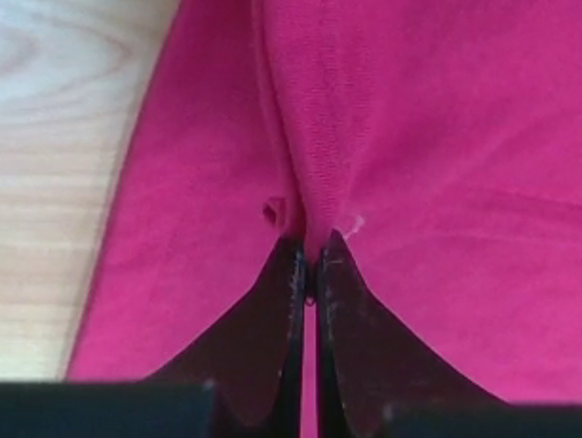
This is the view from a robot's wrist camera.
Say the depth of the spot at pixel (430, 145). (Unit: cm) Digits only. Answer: 18.5
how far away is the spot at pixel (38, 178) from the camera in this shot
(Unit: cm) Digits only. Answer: 17.3
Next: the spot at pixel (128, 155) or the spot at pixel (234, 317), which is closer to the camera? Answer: spot at pixel (234, 317)
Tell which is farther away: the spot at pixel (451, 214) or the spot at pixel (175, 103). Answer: spot at pixel (451, 214)
